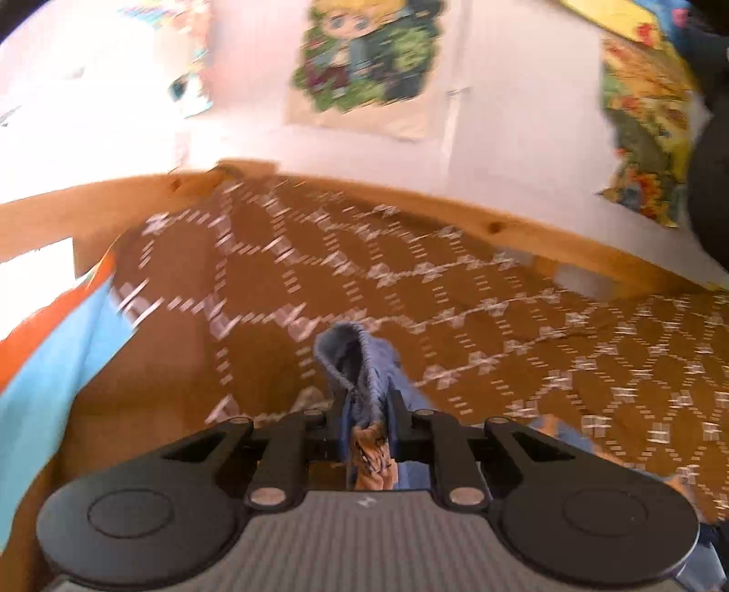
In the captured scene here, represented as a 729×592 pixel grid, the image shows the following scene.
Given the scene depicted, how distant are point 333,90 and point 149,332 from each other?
0.52 meters

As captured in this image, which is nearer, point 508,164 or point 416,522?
point 416,522

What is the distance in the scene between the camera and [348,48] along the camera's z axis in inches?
17.99

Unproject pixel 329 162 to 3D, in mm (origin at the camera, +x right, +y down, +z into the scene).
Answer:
(-67, -268, 544)

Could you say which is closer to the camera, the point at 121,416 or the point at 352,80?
the point at 121,416

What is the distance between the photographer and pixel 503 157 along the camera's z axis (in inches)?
19.80

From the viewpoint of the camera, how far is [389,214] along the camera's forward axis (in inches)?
19.30

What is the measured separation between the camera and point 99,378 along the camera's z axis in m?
0.13

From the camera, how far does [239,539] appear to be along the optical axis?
47 millimetres

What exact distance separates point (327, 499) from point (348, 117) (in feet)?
1.93

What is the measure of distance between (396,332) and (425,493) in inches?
10.77

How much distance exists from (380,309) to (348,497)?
289 mm

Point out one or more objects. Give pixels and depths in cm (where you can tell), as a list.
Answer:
- pants [360,364]
- bedspread [455,318]: 40.4 cm

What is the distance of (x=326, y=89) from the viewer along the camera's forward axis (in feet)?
1.61

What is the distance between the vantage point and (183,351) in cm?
17.7

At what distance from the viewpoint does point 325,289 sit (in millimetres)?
307

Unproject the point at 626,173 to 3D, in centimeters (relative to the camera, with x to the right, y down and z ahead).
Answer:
(50.1, -27.6, 46.5)

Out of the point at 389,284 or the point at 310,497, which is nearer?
the point at 310,497
